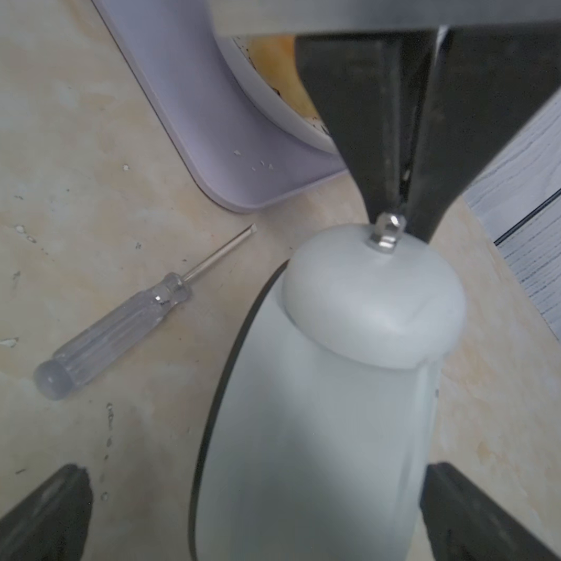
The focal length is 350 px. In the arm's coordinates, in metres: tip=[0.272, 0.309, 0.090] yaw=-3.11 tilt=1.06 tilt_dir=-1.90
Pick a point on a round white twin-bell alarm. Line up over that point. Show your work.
Round white twin-bell alarm: at (313, 411)
Going straight down, the gripper lands at: (259, 468)
Gap right in the image ≈ 0.002 m
Gap up in the image ≈ 0.012 m
Image right, in the arm's axes = (cos(yaw), sin(yaw)) = (cos(-3.11), sin(-3.11)) = (-1.000, -0.032)
Image up, in the arm's axes = (-sin(yaw), cos(yaw)) = (0.032, -1.000)
Move = gap right × image right + gap up × image up = 0.002 × (-1.000, -0.032) + 0.012 × (0.032, -1.000) = (-0.002, -0.012) m
New position = tip + move = (0.272, 0.309) + (-0.002, -0.012) = (0.270, 0.297) m
Length of the move = √((-0.002)² + (-0.012)²) = 0.012 m
Lined up before the move (within 0.02 m)? 0.012 < 0.02, so yes
